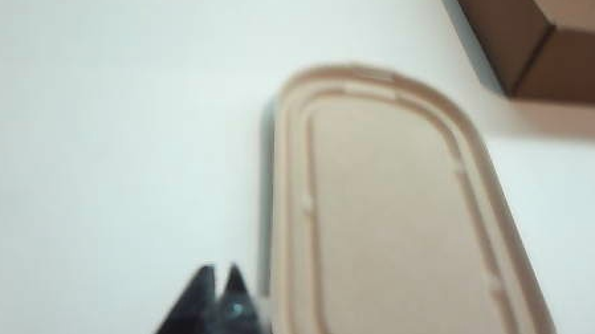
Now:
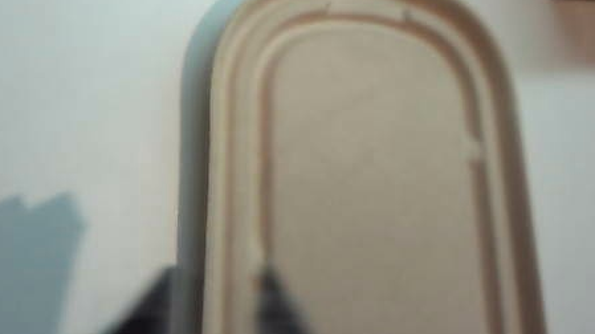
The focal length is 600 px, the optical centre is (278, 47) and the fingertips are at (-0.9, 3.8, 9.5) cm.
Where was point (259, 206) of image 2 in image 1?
[308, 181]
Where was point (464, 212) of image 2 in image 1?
[456, 200]
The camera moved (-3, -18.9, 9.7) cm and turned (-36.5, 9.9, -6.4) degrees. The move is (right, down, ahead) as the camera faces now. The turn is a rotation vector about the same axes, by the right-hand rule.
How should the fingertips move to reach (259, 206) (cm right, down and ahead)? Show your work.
In image 1: (308, 181)
Lens distortion: small
Without the rotation = (308, 181) rotated by (36.5, -9.9, 6.4) degrees = (206, -223)
Shift in y = -223 − 206 = -429 px
Pixels from centre = -223 − 47 = -270 px
Depth = (focal length × move down − pixels from centre × move ahead) / shift = (600 × (-18.9) − (-270) × 9.7) / (-429) = (-11340 − (-2619)) / (-429) = -8721 / (-429) = 20.3 cm
Right of the camera = (x − centre x) × depth / focal length = (259 − 278) × 20.3 / 600 = -0.6 cm
Down from the camera = (y − centre y) × depth / focal length = (206 − 47) × 20.3 / 600 = 5.4 cm
From the fingertips = (right, down, depth) − fingertips = (-0.6, 5.4, 20.3) − (-0.9, 3.8, 9.5) = (0.3, 1.6, 10.8) cm
Would closing now pinch that exact spot? no
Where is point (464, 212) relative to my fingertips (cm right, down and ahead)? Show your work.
In image 1: (456, 200)
Lens distortion: small
Without the rotation = (456, 200) rotated by (36.5, -9.9, 6.4) degrees = (353, -183)
Shift in y = -183 − 212 = -395 px
Pixels from centre = -183 − 47 = -230 px
Depth = (focal length × move down − pixels from centre × move ahead) / shift = (600 × (-18.9) − (-230) × 9.7) / (-395) = (-11340 − (-2231)) / (-395) = -9109 / (-395) = 23.1 cm
Right of the camera = (x − centre x) × depth / focal length = (464 − 278) × 23.1 / 600 = 7.2 cm
Down from the camera = (y − centre y) × depth / focal length = (212 − 47) × 23.1 / 600 = 6.4 cm
From the fingertips = (right, down, depth) − fingertips = (7.2, 6.4, 23.1) − (-0.9, 3.8, 9.5) = (8.1, 2.6, 13.6) cm
Would closing now pinch that exact spot? no
